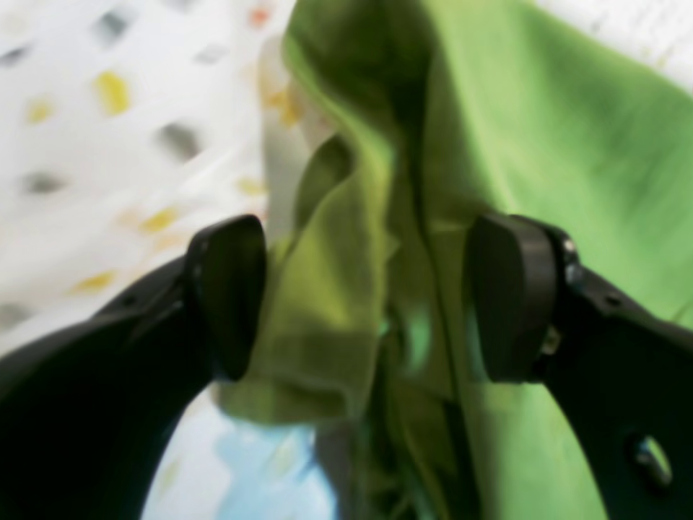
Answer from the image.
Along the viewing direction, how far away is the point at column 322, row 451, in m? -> It's roughly 0.136 meters from the lens.
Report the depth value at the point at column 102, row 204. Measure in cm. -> Roughly 12.3 centimeters.
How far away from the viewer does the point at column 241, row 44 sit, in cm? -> Roughly 14.4 centimeters from the viewpoint.
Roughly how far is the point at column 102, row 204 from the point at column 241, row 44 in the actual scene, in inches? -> approx 2.9 inches
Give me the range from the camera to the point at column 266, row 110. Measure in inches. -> Estimated at 5.7 inches.
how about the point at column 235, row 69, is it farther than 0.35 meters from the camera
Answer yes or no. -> no
